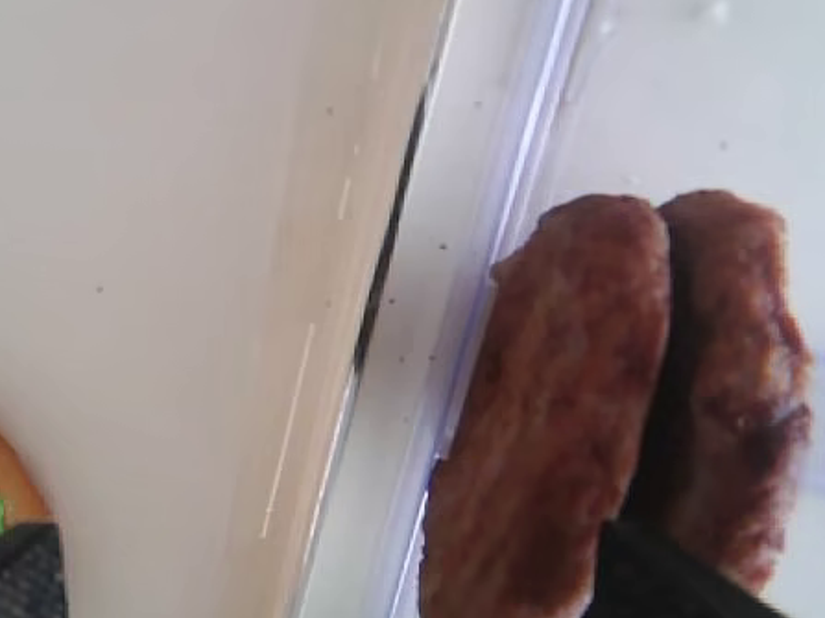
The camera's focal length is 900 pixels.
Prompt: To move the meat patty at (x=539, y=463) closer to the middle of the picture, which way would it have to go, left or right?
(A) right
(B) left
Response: B

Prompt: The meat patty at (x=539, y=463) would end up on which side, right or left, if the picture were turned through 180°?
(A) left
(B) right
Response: A

